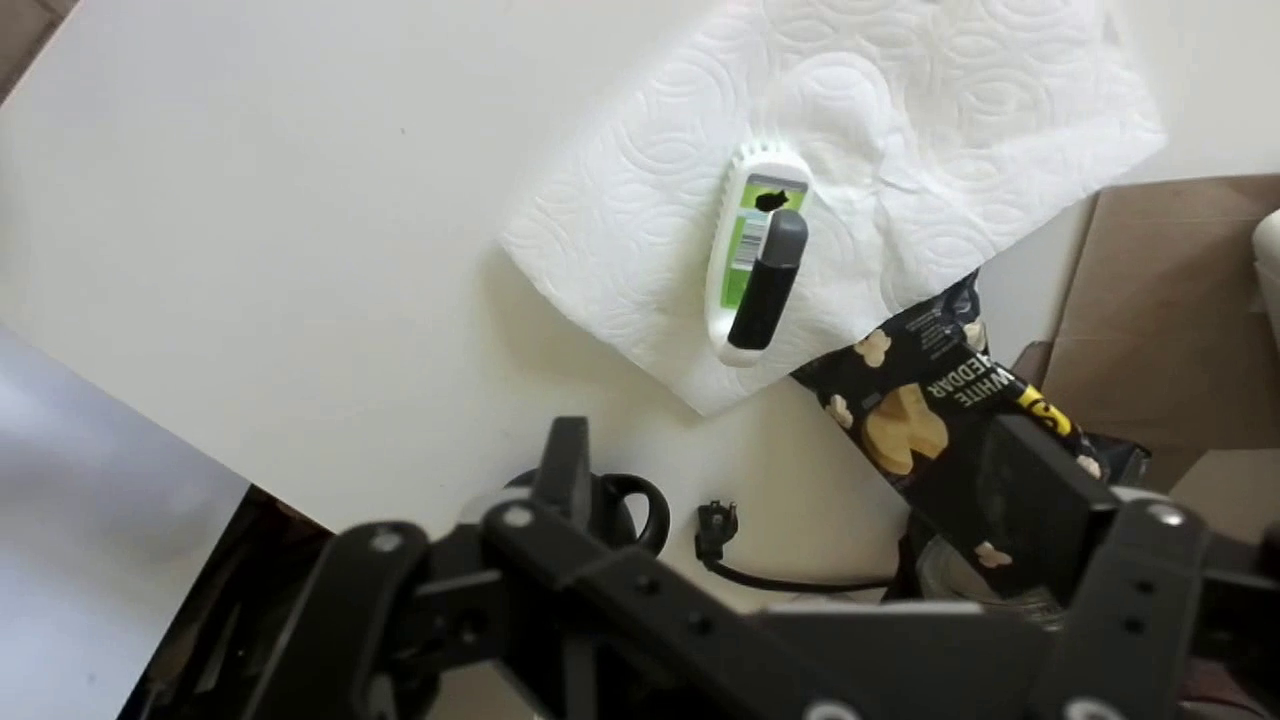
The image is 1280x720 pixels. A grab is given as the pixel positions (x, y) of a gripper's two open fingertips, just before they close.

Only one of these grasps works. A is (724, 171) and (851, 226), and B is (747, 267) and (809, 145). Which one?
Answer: A

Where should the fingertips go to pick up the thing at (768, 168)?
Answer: [[711, 226], [824, 277]]

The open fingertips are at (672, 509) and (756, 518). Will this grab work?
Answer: Yes

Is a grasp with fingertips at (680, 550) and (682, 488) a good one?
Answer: No

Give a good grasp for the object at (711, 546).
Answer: [[681, 517], [746, 521]]

